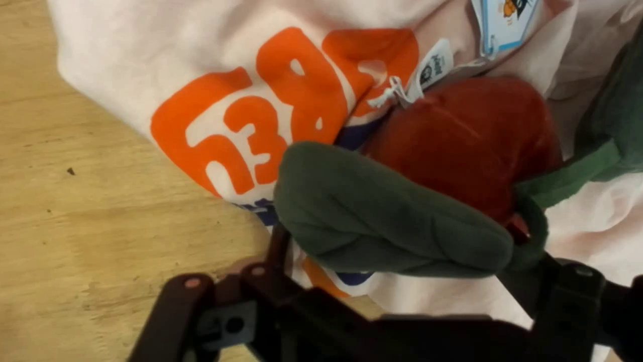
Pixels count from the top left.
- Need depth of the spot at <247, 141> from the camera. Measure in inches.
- 6.1 in or so.
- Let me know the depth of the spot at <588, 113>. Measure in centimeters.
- Roughly 14.2 cm.
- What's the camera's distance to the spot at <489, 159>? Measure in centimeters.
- I'd say 11.8 cm.
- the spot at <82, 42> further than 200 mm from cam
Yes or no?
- no
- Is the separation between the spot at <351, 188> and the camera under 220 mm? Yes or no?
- yes
